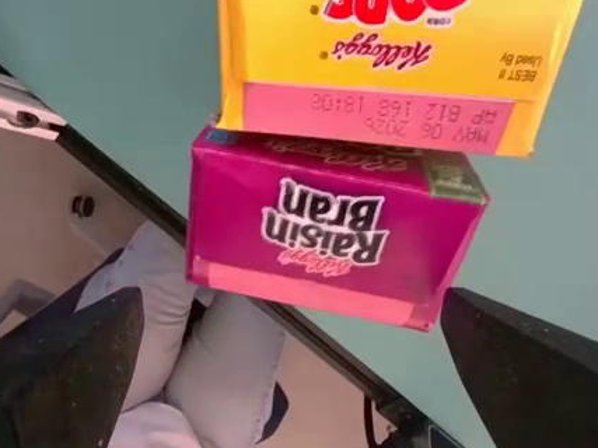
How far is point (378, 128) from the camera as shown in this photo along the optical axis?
8.5cm

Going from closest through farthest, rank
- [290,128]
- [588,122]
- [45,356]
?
[45,356]
[290,128]
[588,122]

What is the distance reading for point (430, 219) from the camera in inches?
3.65

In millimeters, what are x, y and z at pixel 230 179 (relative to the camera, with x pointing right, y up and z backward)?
(-14, 9, -90)

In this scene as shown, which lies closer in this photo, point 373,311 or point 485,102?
point 485,102

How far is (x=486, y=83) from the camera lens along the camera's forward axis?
80 mm

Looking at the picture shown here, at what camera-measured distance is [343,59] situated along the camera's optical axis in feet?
0.260

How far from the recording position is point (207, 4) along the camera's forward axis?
0.188m

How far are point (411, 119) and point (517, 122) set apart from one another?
0.018 m

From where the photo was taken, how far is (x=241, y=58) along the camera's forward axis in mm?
81

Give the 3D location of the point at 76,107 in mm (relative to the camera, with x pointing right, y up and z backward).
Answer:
(-112, 59, -218)

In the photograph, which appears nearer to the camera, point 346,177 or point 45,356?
point 45,356

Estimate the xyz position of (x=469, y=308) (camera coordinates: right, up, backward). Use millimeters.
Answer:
(35, -18, -99)

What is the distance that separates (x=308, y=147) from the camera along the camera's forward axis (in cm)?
9.4

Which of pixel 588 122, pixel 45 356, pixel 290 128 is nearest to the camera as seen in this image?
pixel 45 356

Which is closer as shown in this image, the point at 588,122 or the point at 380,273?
the point at 380,273

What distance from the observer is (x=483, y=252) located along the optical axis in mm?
234

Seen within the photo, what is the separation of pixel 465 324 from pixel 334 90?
5.7cm

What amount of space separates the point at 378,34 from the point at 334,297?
0.183ft

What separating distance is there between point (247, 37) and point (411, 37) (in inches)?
1.08

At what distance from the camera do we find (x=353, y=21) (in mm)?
76

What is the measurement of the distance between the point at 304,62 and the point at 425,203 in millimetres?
35
